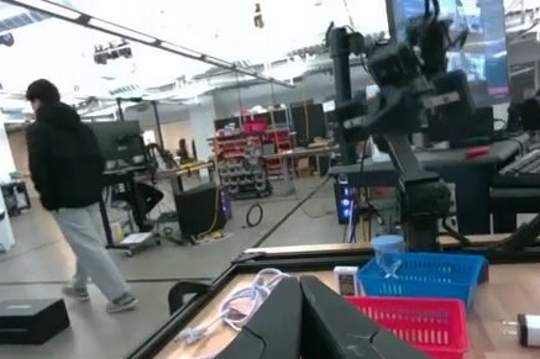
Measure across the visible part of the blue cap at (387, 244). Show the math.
True span ≈ 4.4 cm
Opposite edges: (371, 244), (403, 244)
Apparent span = 403 − 371 = 32 px
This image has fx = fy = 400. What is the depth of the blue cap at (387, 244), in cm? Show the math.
Depth = focal length × true span ÷ apparent span = 400 × 4.4 ÷ 32 = 55.0 cm
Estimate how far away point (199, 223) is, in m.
4.582
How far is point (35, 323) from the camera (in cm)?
255.2
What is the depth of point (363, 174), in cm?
111.9
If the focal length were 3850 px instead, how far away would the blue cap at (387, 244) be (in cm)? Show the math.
Depth = focal length × true span ÷ apparent span = 3850 × 4.4 ÷ 32 = 529.4 cm
